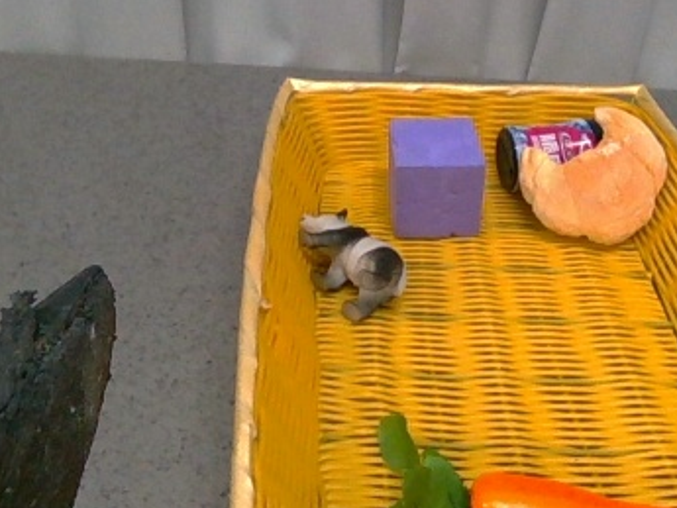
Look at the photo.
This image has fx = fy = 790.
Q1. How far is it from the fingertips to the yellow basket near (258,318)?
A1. 11.2 in

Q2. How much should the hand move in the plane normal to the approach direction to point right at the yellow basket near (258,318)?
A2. 2.3 in to the left, 7.4 in down

